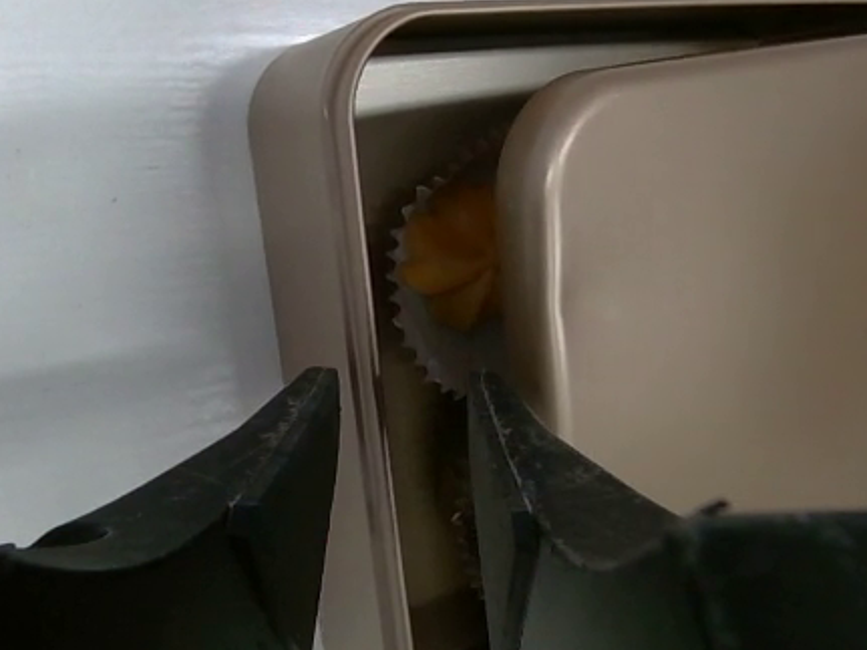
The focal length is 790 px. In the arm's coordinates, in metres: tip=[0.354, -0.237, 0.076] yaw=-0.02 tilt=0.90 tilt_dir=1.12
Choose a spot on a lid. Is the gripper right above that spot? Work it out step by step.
Lid: at (733, 226)
Where the gripper would land: (389, 377)
Error right in the picture ≈ 0.072 m
Error up in the picture ≈ 0.029 m
Picture right, in the arm's axes = (cos(yaw), sin(yaw)) = (cos(-0.02), sin(-0.02)) = (1.000, -0.020)
Picture up, in the arm's axes = (-sin(yaw), cos(yaw)) = (0.020, 1.000)
Move = error right × picture right + error up × picture up = 0.072 × (1.000, -0.020) + 0.029 × (0.020, 1.000) = (0.073, 0.028) m
Target = tip + move = (0.354, -0.237) + (0.073, 0.028) = (0.427, -0.209) m
Length of the move = √(0.073² + 0.028²) = 0.078 m
Lined up (within 0.02 m)? 0.078 ≥ 0.02, so no
